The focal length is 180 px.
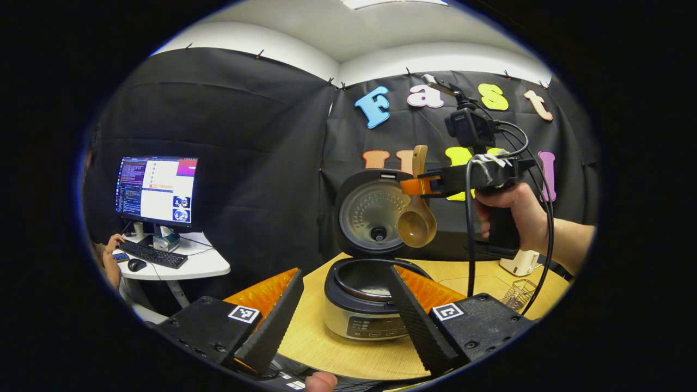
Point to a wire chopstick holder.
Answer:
[518,294]

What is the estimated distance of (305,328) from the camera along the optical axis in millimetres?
283

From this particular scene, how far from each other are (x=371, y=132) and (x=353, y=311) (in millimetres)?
1049

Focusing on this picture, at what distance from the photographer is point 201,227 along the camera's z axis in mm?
654

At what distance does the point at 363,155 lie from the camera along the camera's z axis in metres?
1.010

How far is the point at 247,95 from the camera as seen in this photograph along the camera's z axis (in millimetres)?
701

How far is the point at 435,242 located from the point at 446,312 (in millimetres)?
787

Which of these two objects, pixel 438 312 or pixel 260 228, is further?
pixel 260 228

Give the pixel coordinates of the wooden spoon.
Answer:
(417, 226)

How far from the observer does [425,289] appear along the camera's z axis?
96mm

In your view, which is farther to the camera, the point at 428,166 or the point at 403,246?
the point at 428,166

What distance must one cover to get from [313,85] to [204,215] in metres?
1.208

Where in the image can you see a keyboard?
(152,255)

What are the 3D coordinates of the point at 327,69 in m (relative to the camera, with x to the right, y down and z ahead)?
(-0.163, -1.338, 1.186)

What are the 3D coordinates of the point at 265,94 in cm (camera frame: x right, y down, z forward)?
(-47.2, -69.2, 78.2)

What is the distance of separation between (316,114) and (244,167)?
641 mm

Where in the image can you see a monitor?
(157, 187)

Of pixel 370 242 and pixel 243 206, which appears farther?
pixel 243 206

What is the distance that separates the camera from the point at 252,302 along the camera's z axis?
0.078 m

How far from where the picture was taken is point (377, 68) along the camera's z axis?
1109 millimetres

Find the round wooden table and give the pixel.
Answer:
[327, 349]

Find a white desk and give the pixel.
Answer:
(191,264)

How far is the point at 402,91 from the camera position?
0.909 meters
